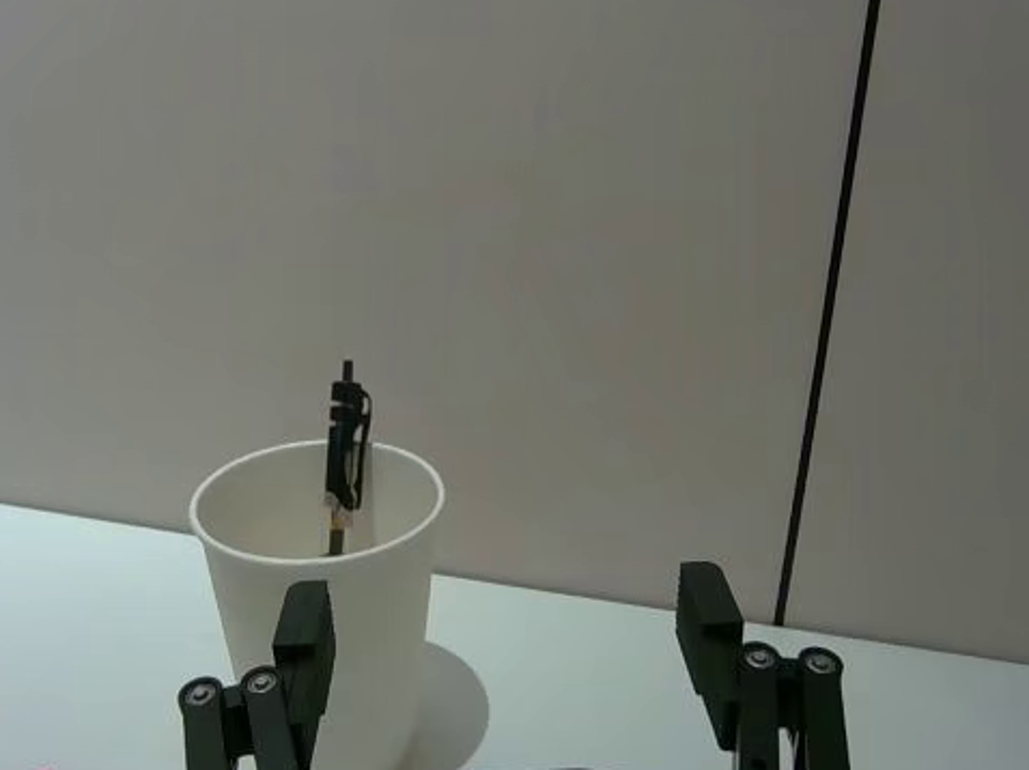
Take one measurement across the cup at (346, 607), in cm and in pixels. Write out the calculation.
Real size ~ 12.7 cm
Edge pixels: (298, 444), (394, 767)
Apparent size = sqrt((394 - 298)**2 + (767 - 444)**2) = 337 px
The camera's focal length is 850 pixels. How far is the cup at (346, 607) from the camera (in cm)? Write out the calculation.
Depth = focal length * real size / apparent size = 850 * 12.7 / 337 = 32.0 cm
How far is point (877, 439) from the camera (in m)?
0.367
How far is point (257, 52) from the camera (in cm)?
36.9
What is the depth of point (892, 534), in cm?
38.2
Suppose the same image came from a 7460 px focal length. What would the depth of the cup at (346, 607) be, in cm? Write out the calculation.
Depth = focal length * real size / apparent size = 7460 * 12.7 / 337 = 281.1 cm
